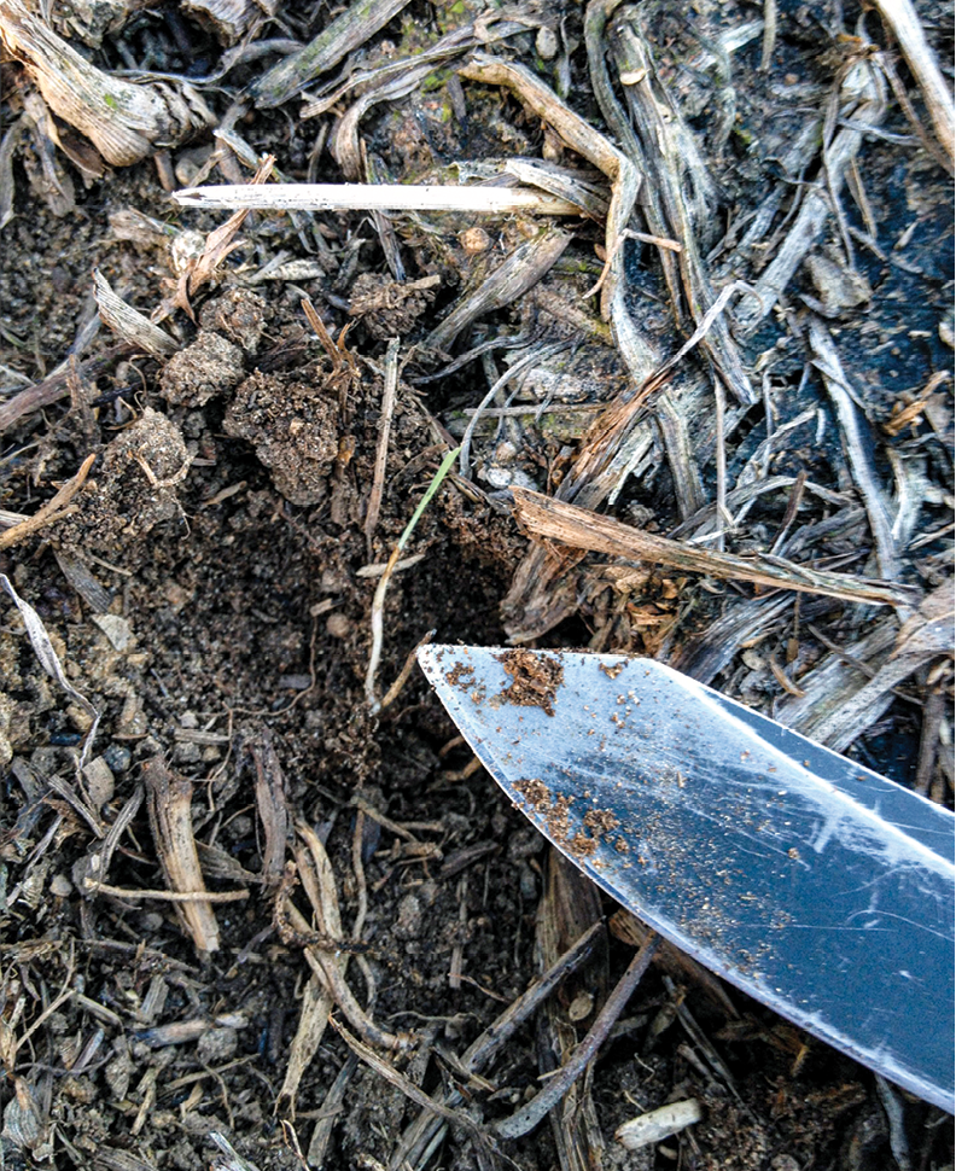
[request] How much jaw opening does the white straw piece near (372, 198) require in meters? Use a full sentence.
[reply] The physical width of the white straw piece near (372, 198) comes out to 0.004 metres.
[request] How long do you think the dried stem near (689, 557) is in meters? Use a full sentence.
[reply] From one end to the other, the dried stem near (689, 557) is roughly 0.058 metres.
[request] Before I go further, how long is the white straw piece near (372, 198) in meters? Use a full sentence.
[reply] The true length of the white straw piece near (372, 198), not its pixel size, is 0.061 metres.
